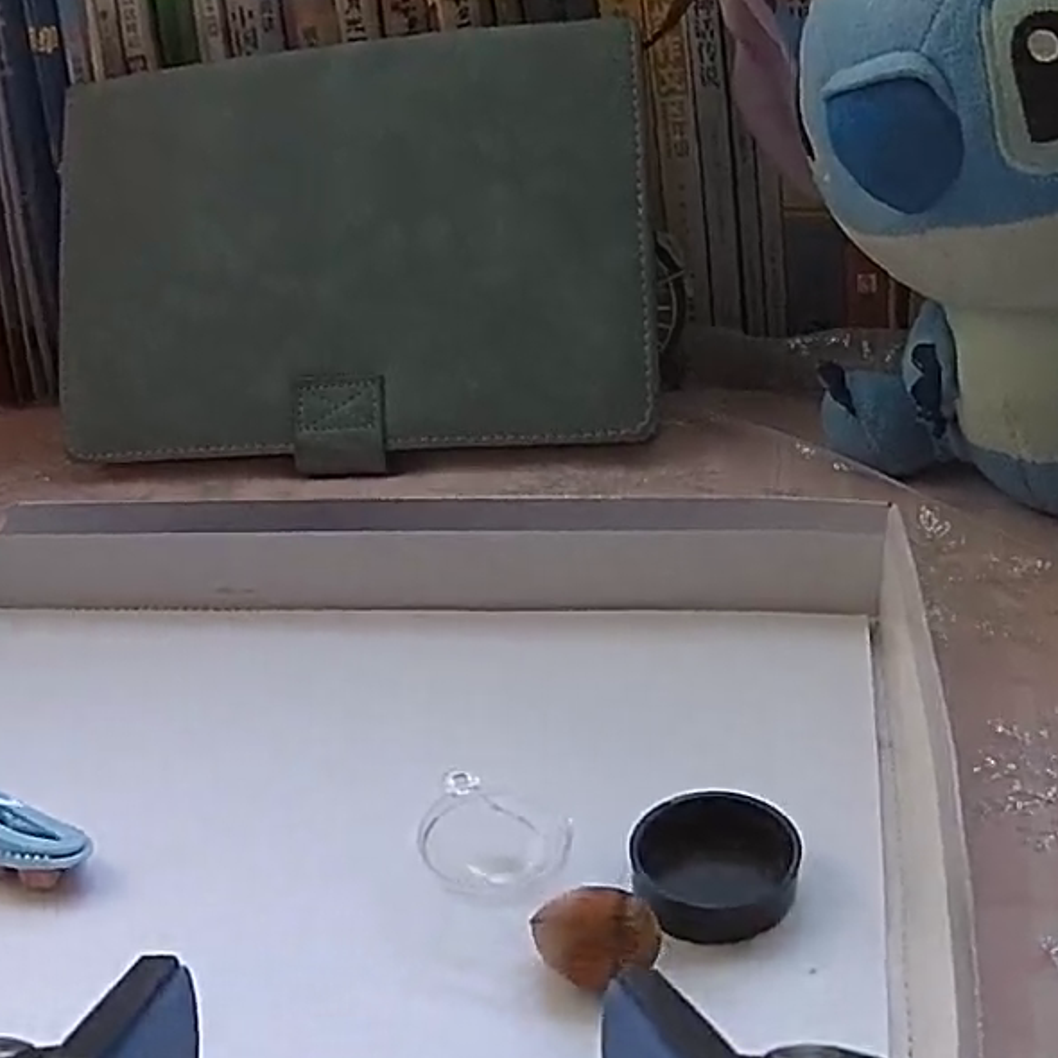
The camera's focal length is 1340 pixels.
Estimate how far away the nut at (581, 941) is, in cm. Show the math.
Real span ≈ 2.2 cm
Endpoints: (542, 962), (647, 908)
Apparent span = √((647 − 542)² + (962 − 908)²) = 118 px
Distance from the camera = focal length × real span / apparent span = 1340 × 2.2 / 118 = 25.0 cm
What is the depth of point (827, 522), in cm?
32.5
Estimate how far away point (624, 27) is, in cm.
41.5
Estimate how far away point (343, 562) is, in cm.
36.3
